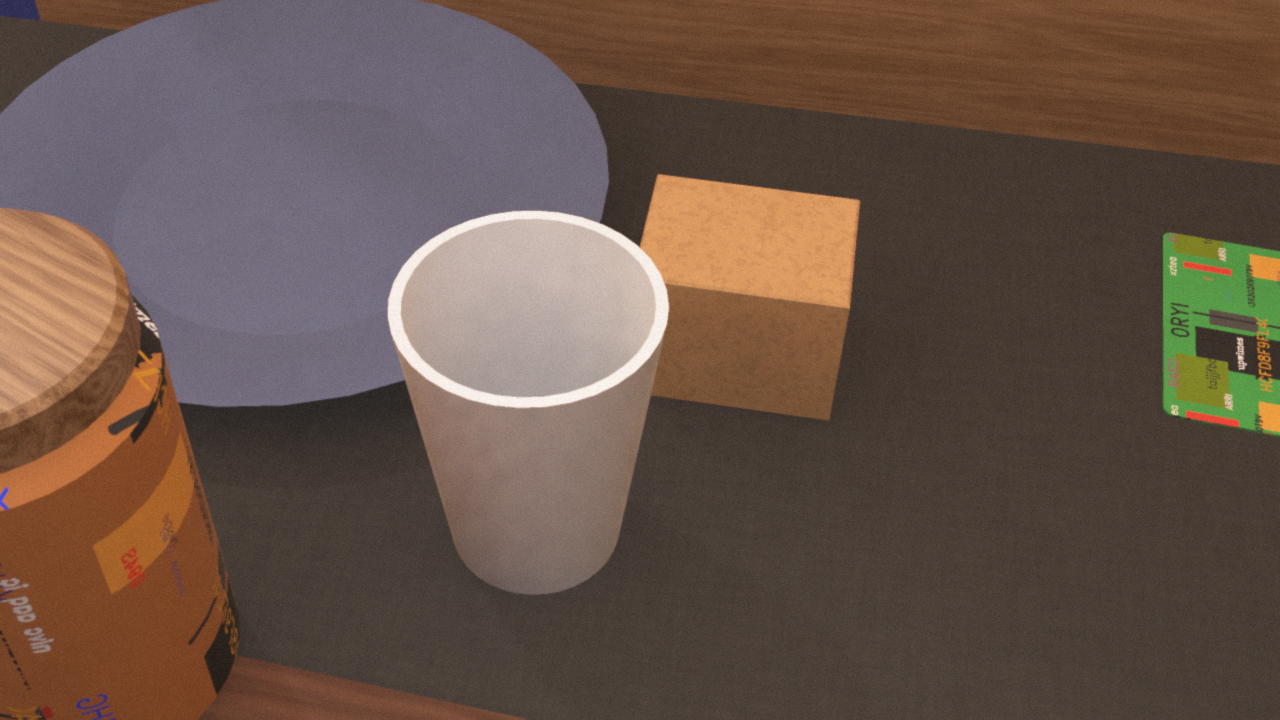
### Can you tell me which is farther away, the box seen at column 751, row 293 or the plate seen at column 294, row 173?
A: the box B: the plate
B

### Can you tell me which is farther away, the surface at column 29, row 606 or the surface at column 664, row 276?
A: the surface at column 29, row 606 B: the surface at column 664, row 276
B

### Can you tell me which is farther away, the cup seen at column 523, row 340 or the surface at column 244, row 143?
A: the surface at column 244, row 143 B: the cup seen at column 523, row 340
A

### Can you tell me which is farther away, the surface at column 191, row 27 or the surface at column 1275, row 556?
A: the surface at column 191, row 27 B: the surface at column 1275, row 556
A

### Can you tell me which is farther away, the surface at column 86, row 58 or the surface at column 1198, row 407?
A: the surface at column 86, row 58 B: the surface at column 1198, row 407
A

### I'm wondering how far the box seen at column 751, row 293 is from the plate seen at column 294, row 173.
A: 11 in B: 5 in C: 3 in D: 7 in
D

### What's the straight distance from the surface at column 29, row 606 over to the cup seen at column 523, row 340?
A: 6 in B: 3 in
A

